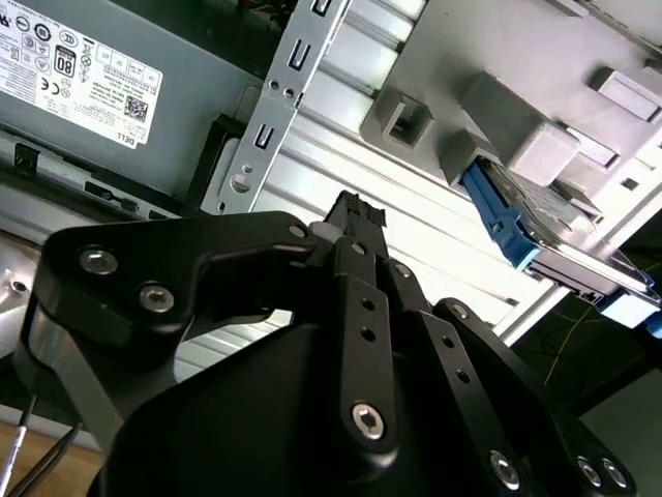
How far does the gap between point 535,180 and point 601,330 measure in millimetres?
1545

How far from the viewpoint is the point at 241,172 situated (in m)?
0.19

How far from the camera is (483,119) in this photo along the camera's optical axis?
276mm

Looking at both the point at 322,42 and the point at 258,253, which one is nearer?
the point at 258,253

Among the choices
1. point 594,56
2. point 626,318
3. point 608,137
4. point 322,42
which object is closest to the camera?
point 322,42

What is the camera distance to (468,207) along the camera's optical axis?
1.266ft

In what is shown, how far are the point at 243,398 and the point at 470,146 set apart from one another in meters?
0.30

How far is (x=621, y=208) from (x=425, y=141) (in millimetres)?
201

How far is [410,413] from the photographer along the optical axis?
7.9 centimetres

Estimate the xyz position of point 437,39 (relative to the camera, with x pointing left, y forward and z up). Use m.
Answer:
(-0.081, 0.305, 0.155)

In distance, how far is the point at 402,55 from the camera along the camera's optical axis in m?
0.31

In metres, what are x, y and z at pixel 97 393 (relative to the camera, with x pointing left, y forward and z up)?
(0.037, 0.065, -0.024)

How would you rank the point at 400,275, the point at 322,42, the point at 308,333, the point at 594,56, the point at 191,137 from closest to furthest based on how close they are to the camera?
1. the point at 308,333
2. the point at 400,275
3. the point at 322,42
4. the point at 191,137
5. the point at 594,56

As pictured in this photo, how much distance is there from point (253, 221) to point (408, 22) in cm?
26.4

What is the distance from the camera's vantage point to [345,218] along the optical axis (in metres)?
0.14

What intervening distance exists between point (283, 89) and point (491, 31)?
8.31 inches

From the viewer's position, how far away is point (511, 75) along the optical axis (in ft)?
1.03

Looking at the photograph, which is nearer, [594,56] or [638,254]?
[594,56]

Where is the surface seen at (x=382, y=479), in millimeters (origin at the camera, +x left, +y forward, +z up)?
(-8, 63, -36)

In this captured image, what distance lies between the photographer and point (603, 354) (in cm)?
150.8

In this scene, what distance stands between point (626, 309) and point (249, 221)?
0.24 m

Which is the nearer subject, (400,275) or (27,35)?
(400,275)

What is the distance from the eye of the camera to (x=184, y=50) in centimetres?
17.8
